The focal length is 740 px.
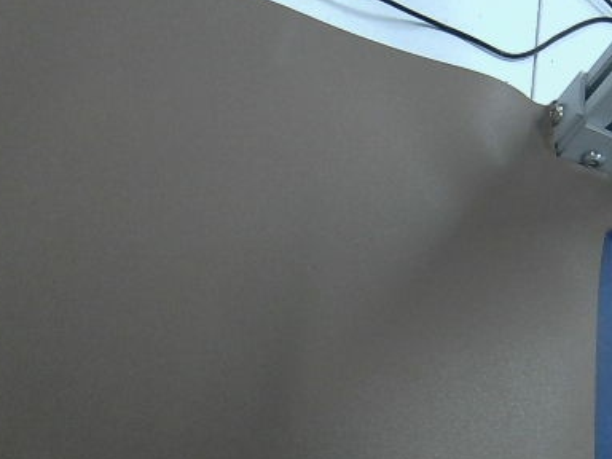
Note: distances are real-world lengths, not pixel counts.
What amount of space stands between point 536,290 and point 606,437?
62 mm

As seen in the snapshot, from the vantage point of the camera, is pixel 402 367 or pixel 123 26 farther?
pixel 123 26

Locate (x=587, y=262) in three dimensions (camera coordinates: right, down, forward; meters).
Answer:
(0.117, 0.013, 0.300)

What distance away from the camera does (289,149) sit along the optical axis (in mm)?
292

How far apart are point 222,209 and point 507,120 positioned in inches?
5.54

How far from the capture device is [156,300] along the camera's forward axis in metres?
0.246

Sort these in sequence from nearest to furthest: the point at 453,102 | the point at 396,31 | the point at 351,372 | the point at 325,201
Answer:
1. the point at 351,372
2. the point at 325,201
3. the point at 453,102
4. the point at 396,31

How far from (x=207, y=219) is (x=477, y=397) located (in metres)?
0.114

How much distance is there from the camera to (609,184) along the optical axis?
32.6 cm

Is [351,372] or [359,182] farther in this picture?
[359,182]

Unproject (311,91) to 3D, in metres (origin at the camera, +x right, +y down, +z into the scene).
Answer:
(0.003, -0.056, 0.310)

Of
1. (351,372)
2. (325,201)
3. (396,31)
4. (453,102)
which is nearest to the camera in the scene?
(351,372)

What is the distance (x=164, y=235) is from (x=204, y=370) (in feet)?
0.165

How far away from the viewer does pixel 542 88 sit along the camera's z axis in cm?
51.4

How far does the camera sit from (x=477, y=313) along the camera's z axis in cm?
27.4

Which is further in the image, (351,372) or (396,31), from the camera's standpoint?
(396,31)

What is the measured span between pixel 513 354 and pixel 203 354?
11.4 centimetres

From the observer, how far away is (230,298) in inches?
9.93

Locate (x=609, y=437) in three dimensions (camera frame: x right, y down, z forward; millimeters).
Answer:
(112, 77, 260)

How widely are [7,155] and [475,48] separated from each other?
1.156ft

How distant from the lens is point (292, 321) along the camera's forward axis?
254 millimetres

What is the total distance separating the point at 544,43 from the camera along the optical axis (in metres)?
0.543

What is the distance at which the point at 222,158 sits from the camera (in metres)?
0.282
